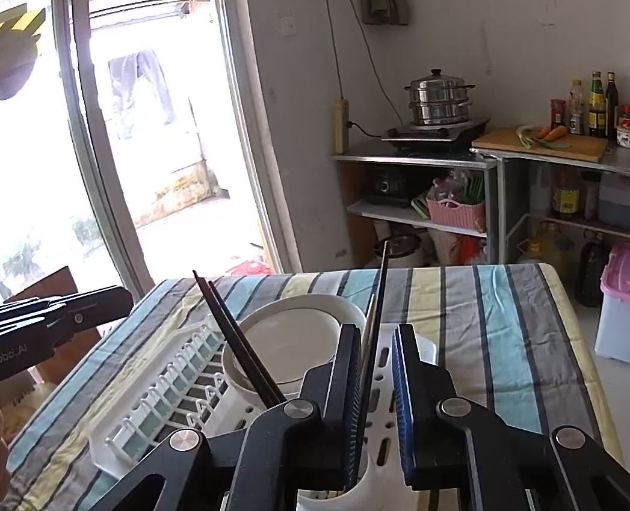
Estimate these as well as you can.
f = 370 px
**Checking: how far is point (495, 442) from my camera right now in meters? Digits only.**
0.061

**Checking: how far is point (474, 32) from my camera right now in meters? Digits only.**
1.286

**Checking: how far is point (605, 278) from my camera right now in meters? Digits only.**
0.940

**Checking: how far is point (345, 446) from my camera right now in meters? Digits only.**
0.071

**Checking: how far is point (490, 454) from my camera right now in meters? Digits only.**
0.058

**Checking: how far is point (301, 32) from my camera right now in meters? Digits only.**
1.314

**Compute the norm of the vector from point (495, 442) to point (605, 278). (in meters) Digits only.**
1.265

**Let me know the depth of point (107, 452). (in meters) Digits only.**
0.343

